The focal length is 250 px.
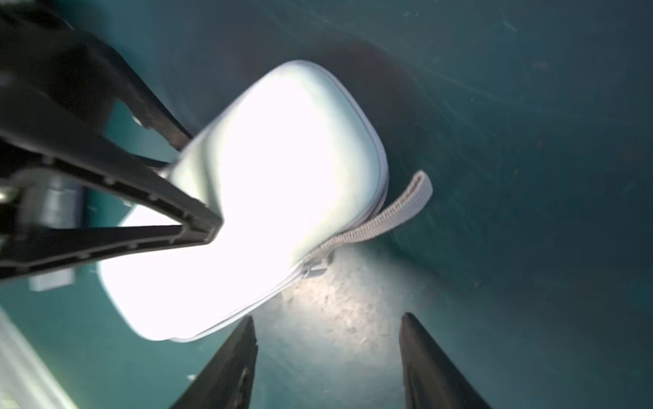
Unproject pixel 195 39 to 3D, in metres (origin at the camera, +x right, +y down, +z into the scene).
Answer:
(-0.092, -0.108, 0.167)

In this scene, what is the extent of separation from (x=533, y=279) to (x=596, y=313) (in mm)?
27

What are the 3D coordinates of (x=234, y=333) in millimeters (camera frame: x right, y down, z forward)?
(-32, 42, 88)

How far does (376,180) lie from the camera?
0.338ft

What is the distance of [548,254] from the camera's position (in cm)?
12.1

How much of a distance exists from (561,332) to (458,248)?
0.183 ft

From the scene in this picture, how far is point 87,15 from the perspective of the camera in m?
0.195

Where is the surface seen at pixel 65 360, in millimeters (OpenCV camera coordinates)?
(-246, 136, 235)

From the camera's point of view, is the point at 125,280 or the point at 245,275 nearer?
the point at 245,275

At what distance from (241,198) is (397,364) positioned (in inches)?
4.78

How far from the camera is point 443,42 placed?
12.5 centimetres

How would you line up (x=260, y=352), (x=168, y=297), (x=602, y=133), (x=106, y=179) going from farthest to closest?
1. (x=260, y=352)
2. (x=168, y=297)
3. (x=602, y=133)
4. (x=106, y=179)

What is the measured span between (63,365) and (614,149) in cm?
42.8

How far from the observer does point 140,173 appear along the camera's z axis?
0.088 meters

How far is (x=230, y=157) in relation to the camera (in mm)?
119

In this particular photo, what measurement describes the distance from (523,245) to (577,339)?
1.79 inches

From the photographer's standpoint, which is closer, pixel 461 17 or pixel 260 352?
pixel 461 17

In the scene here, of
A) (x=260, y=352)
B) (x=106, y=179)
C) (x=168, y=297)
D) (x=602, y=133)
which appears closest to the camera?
(x=106, y=179)

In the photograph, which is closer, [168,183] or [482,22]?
[168,183]

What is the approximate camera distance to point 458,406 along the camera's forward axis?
6.3 cm

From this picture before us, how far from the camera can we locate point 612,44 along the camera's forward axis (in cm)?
10.7

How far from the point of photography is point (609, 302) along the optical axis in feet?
0.383

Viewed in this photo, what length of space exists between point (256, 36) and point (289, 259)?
0.131m
